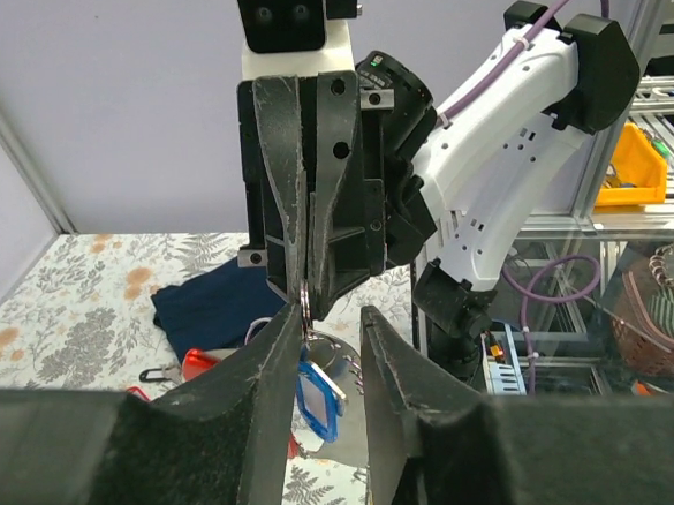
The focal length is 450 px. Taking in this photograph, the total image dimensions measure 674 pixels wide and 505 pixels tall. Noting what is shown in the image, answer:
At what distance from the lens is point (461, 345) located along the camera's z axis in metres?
0.568

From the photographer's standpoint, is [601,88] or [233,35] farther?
[233,35]

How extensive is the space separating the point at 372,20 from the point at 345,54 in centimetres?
48.6

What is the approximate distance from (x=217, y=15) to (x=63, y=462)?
73.9 cm

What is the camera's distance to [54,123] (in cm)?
79.7

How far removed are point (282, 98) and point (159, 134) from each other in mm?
668

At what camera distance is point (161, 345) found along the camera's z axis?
0.670 meters

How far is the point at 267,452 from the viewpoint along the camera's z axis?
0.259ft

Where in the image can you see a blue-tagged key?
[318, 393]

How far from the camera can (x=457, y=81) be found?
69.7 centimetres

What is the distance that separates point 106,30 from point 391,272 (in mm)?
584

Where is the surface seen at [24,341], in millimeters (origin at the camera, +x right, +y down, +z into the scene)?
(-495, 142, 699)

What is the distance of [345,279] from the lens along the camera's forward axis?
0.685 ft

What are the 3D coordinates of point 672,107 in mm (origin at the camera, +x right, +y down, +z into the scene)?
(806, -347, 1070)

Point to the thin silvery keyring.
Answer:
(307, 307)

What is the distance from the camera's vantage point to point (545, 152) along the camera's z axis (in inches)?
17.22

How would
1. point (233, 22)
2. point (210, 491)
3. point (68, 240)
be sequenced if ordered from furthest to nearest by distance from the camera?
point (68, 240) > point (233, 22) > point (210, 491)

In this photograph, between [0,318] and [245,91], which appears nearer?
[245,91]

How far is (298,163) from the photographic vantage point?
7.68 inches

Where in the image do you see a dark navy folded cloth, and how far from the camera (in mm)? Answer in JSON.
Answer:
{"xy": [212, 304], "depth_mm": 684}
